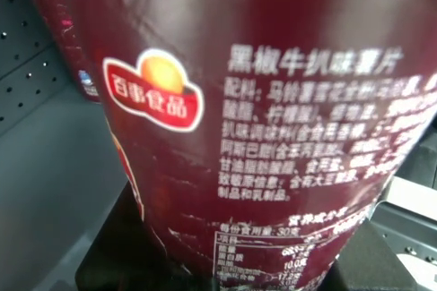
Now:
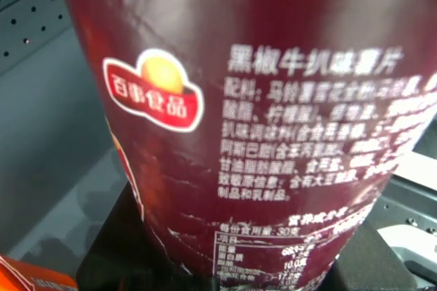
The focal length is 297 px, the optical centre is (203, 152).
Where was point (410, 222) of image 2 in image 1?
[409, 251]
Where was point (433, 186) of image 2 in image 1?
[429, 215]
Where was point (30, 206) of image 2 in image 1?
[44, 252]
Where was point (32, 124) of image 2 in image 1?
[45, 171]
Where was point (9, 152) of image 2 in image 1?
[23, 200]
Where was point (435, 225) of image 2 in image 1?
[434, 253]
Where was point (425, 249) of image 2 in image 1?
[425, 278]
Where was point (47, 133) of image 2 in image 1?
[58, 180]
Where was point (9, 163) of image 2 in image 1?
[23, 210]
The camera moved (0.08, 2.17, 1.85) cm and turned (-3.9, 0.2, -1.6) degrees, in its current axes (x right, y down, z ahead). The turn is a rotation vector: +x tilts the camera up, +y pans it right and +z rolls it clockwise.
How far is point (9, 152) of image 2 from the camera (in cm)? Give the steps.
In image 1: (23, 200)
Lens distortion: small
Without the rotation = (23, 200) rotated by (3.9, -0.2, 1.6) degrees = (22, 175)
Shift in y = 175 - 152 = 23 px
Pixels from centre = 175 - 152 = 23 px
Depth = (focal length × move down - pixels from centre × move ahead) / shift = (297 × 2.17 - 23 × 1.85) / 23 = (644.49 - 42.55) / 23 = 601.94 / 23 = 26.2 cm
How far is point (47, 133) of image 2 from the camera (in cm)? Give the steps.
In image 1: (58, 180)
Lens distortion: small
Without the rotation = (58, 180) rotated by (3.9, -0.2, 1.6) degrees = (57, 156)
Shift in y = 156 - 133 = 23 px
Pixels from centre = 156 - 152 = 4 px
Depth = (focal length × move down - pixels from centre × move ahead) / shift = (297 × 2.17 - 4 × 1.85) / 23 = (644.49 - 7.4) / 23 = 637.09 / 23 = 27.7 cm
